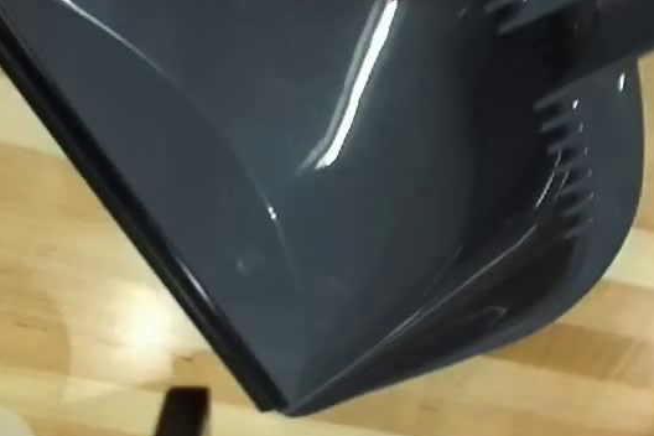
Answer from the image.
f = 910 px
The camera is 37.3cm above the work surface.
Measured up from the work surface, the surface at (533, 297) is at 3.4cm.
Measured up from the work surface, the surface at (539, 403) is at 0.0cm.
